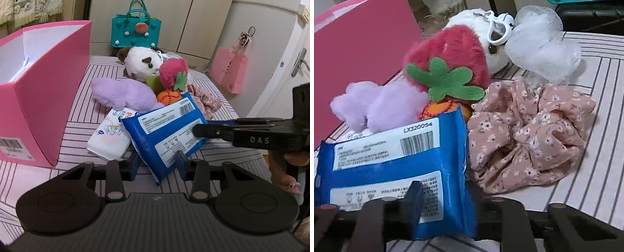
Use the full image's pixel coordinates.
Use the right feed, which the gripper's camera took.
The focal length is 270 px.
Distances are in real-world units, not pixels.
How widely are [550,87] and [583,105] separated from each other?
28 millimetres

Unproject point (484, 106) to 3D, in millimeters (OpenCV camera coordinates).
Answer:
(11, -13, 190)

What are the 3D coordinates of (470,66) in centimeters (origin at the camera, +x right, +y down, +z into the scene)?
(0.1, -4.0, 18.6)

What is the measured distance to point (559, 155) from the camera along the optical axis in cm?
14.7

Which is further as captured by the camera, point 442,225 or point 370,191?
point 370,191

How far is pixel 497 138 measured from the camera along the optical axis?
167mm

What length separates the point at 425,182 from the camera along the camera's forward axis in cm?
16.0

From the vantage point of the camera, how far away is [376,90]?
24.7cm

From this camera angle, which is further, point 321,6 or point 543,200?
point 321,6

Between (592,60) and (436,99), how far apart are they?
0.168m

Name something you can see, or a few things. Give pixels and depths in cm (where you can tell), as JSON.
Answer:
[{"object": "whole floral scrunchie", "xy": [530, 140], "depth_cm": 15.2}, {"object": "white mesh pouf", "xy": [541, 47]}]

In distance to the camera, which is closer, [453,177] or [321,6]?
[453,177]

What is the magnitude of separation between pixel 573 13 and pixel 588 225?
0.786 metres

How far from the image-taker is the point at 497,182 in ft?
0.540

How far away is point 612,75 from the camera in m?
0.228

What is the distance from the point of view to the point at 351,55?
305 mm

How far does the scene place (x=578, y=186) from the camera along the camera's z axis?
0.155 metres

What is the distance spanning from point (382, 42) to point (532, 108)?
24.9 centimetres
